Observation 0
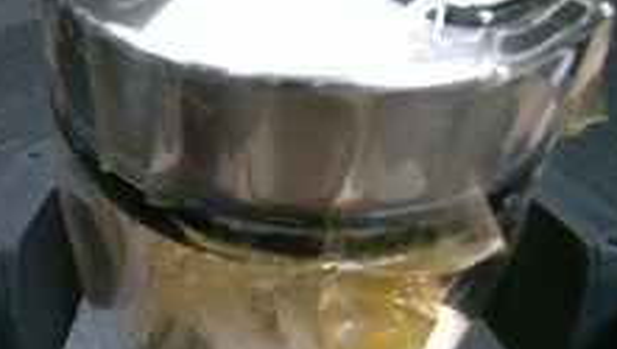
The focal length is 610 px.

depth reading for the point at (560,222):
0.086 m
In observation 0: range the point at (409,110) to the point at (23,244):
0.052 m
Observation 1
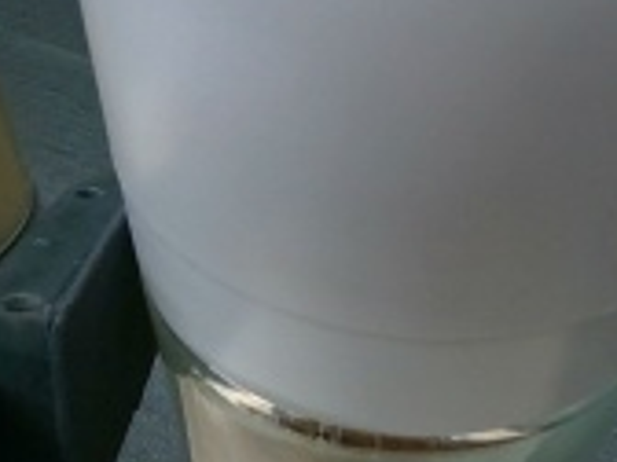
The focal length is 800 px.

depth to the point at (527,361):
0.069 m
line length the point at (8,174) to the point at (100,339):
0.165 m
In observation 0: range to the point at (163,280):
0.070 m
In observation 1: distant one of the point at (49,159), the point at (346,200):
the point at (49,159)
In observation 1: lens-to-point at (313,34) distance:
0.047 m
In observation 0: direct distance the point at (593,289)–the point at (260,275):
0.044 m
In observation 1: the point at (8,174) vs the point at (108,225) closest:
the point at (108,225)
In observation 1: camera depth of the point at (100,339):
0.079 m
